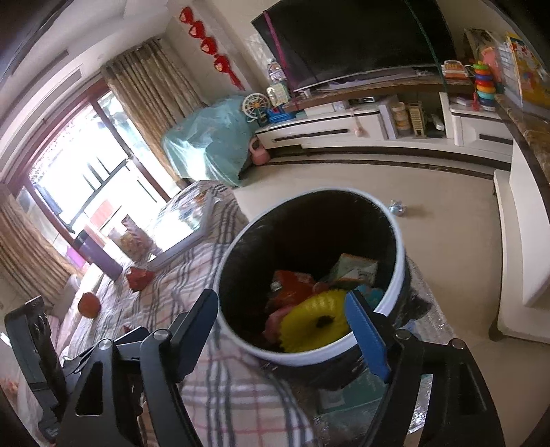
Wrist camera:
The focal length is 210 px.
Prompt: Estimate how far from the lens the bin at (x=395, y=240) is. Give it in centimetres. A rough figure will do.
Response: 16 cm.

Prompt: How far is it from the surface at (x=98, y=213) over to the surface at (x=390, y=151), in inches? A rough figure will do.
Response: 168 in.

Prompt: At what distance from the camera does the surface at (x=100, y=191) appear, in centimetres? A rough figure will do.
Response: 273 cm.

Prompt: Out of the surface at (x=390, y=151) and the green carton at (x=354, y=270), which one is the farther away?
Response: The surface at (x=390, y=151).

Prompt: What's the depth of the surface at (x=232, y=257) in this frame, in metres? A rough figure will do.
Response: 0.26 m.

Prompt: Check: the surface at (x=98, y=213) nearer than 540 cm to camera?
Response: Yes.

